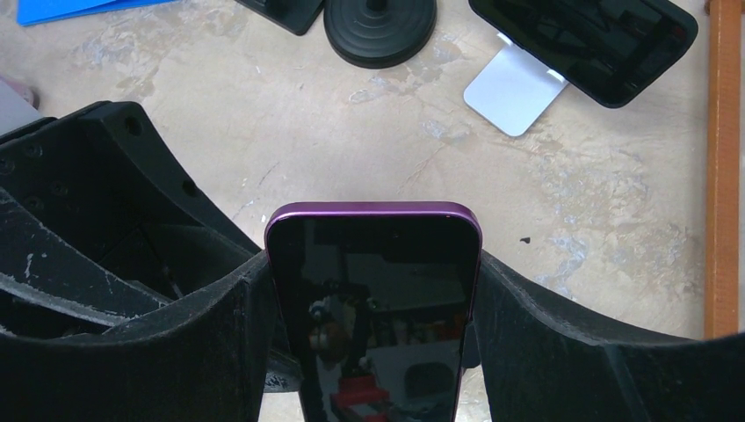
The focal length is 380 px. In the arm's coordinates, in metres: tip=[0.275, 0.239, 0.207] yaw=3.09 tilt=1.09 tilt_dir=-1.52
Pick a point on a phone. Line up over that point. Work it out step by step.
Phone: pixel (373, 261)
Where the gripper would land: (375, 256)
Gap right in the picture ~ 0.003 m
Gap up in the picture ~ -0.003 m
Picture right, in the arm's axes = (cos(yaw), sin(yaw)) = (cos(3.09), sin(3.09)) = (-0.999, 0.052)
Picture up, in the arm's axes = (-sin(yaw), cos(yaw)) = (-0.052, -0.999)
Move = gap right * picture right + gap up * picture up = 0.003 * (-0.999, 0.052) + (-0.003) * (-0.052, -0.999) = (-0.003, 0.003) m
Goal = tip + move = (0.275, 0.239) + (-0.003, 0.003) = (0.272, 0.242) m
Length of the move = sqrt((-0.003)**2 + 0.003**2) = 0.004 m
Lined up already (within 0.02 m)? 0.004 < 0.02, so yes
